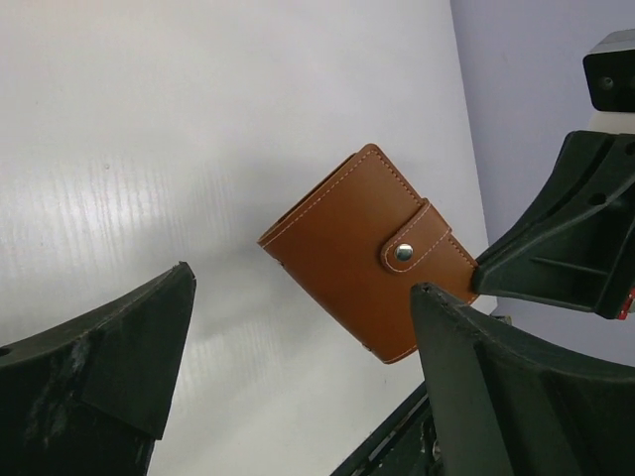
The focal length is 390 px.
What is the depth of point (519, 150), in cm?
71.3
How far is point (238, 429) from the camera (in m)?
0.255
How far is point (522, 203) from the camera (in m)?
0.722
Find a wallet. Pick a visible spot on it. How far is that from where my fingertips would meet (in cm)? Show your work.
Where the fingertips would meet: pixel (303, 291), depth ≈ 14.9 cm
Wallet: pixel (362, 238), depth ≈ 19.0 cm
Ahead = object depth − fingertip depth = 19.0 − 14.9 = 4.1 cm
Right of the fingertips ≈ 2.7 cm
Down from the fingertips ≈ -2.1 cm
Total distance = √(ahead² + right² + down²) = √(4.1² + 2.7² + (-2.1)²) = 5.3 cm
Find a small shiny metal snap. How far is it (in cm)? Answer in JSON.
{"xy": [404, 252], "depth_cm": 19.3}
